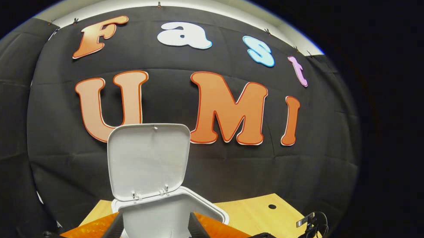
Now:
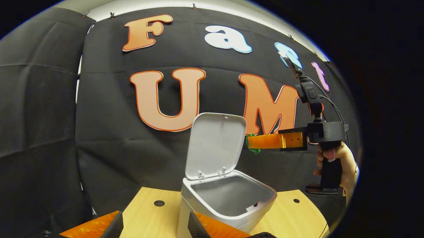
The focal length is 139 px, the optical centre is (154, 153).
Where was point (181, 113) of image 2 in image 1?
[124, 122]
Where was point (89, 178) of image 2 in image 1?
[46, 192]
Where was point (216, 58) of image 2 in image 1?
[167, 57]
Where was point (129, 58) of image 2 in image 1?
[78, 66]
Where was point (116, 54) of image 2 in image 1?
[67, 62]
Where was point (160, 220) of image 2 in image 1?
hidden
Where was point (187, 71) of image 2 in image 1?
[129, 75]
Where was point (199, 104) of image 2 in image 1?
[143, 111]
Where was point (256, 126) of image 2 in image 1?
[213, 132]
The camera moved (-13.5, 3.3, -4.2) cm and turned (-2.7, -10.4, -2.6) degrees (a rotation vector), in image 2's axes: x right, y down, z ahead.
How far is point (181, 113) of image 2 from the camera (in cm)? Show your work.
Same point in image 1: (124, 122)
Lens distortion: too large to triangulate
Depth ≈ 58.3 cm
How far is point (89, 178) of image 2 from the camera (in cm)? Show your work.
Same point in image 1: (46, 192)
Lens distortion: too large to triangulate
Depth ≈ 79.1 cm
